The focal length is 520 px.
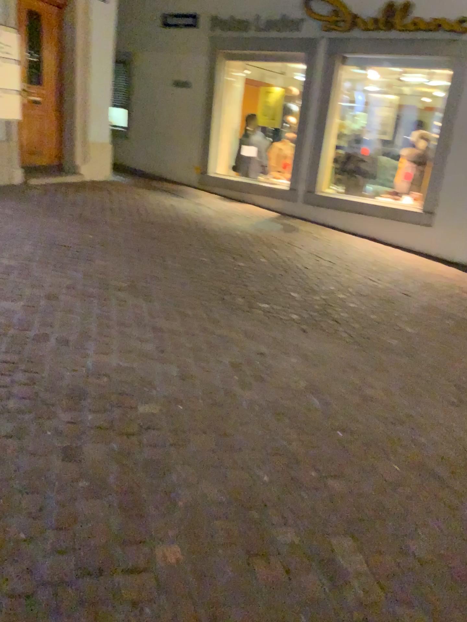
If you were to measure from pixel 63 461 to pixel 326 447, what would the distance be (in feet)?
3.83

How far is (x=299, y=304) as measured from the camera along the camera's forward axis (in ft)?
14.2

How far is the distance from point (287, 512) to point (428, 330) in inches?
120

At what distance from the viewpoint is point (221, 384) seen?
2.74 m

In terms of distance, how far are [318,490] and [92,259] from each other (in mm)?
2831

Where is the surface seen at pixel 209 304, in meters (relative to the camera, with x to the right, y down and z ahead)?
(-0.17, 0.00, 3.84)

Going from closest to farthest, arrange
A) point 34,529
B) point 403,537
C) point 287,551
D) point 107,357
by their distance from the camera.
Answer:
point 34,529 < point 287,551 < point 403,537 < point 107,357

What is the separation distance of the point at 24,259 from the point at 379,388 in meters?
2.67

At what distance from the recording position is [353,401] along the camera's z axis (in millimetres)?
2887

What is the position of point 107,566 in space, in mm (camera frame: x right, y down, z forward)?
(-367, 767, 1508)

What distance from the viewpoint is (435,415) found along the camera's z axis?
2959 mm

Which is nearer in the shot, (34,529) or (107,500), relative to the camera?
(34,529)

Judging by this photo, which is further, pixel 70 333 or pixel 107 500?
pixel 70 333

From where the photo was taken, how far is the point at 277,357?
10.6 feet

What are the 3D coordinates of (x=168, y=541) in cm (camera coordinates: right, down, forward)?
(-21, 76, 165)

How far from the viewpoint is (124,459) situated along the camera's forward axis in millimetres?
1972

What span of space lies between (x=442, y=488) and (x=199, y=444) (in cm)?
111

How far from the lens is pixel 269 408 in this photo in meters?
2.61

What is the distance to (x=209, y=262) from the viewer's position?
489 cm

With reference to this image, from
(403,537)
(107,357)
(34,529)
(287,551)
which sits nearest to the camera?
(34,529)

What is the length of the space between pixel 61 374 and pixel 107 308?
3.08ft

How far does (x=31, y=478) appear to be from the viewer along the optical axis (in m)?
1.77
